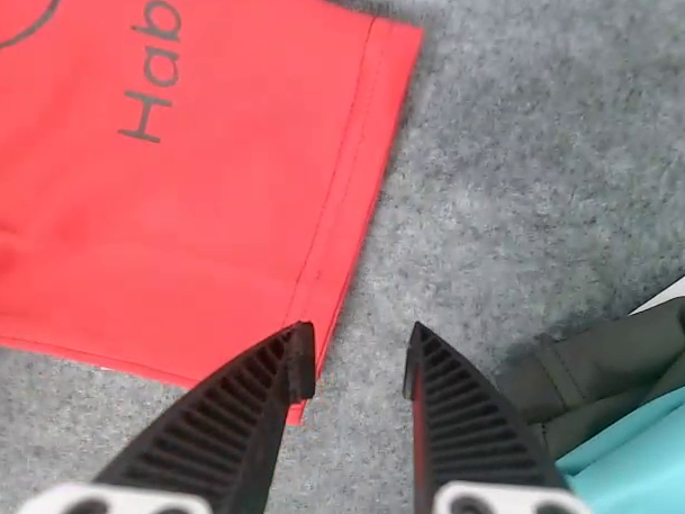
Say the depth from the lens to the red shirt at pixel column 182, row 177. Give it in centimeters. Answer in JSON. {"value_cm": 18.7}
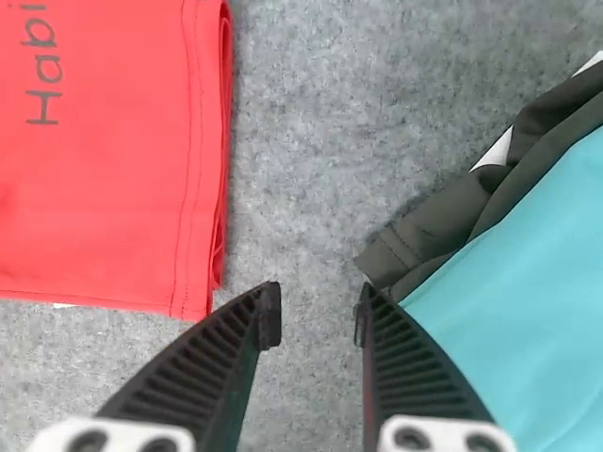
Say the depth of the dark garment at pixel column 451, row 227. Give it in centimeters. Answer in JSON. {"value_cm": 19.8}
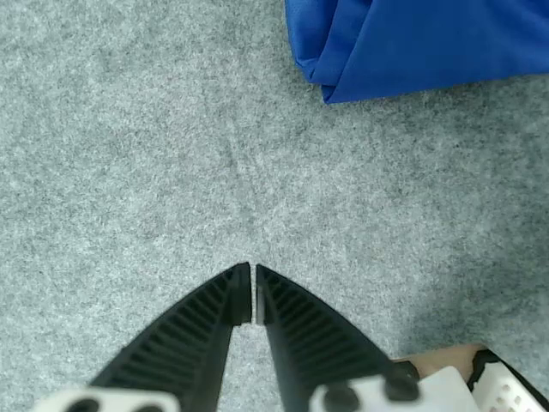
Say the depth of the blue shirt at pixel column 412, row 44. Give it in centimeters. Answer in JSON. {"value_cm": 17.9}
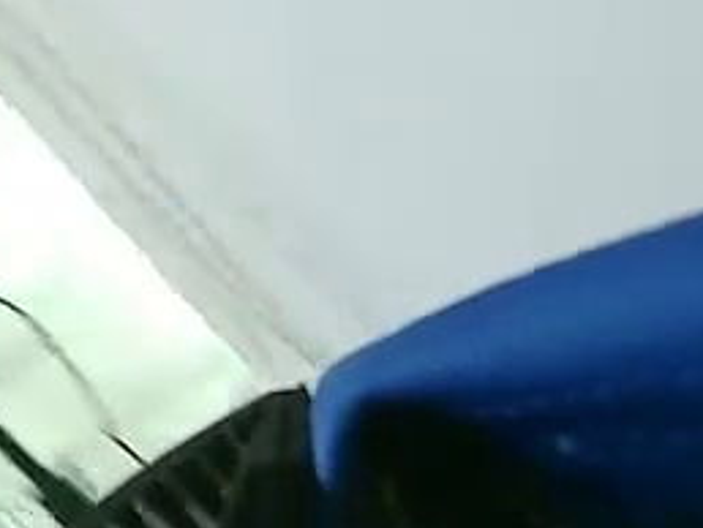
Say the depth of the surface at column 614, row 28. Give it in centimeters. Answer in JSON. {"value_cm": 51.9}
